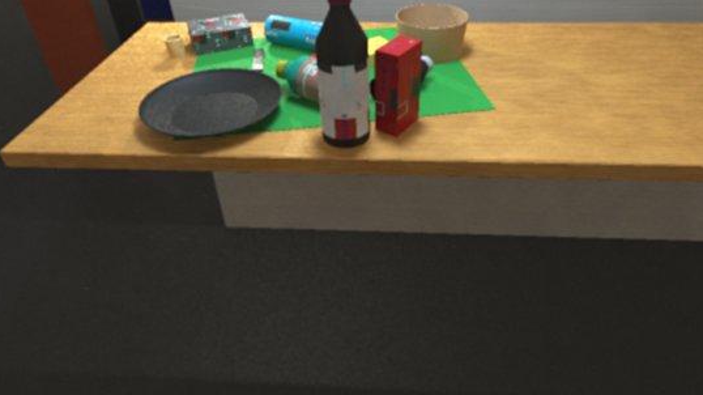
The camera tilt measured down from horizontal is 40 deg.
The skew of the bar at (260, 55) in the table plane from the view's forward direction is 5 deg.
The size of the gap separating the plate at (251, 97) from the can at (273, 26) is 0.143 m.
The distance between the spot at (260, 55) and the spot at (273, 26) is 0.067 m.
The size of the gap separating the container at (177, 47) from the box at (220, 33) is 0.016 m.
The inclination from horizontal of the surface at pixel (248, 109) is 1 deg.
